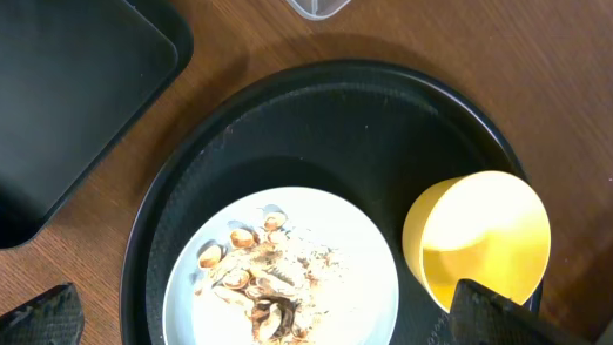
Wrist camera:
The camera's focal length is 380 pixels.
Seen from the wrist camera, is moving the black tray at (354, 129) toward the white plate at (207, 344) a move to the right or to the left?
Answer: left
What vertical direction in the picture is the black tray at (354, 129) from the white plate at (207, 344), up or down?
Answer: up
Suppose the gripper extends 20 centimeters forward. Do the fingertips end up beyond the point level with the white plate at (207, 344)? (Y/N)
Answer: Y
